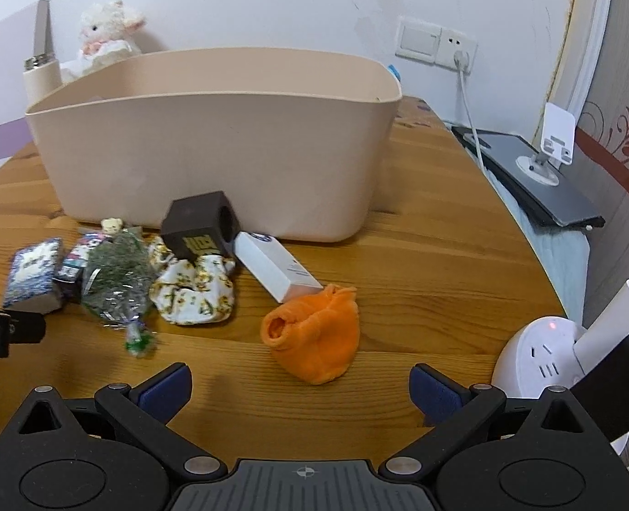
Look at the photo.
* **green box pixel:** Can't see any green box
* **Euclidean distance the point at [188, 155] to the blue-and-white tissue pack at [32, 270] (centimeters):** 15
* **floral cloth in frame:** Yep
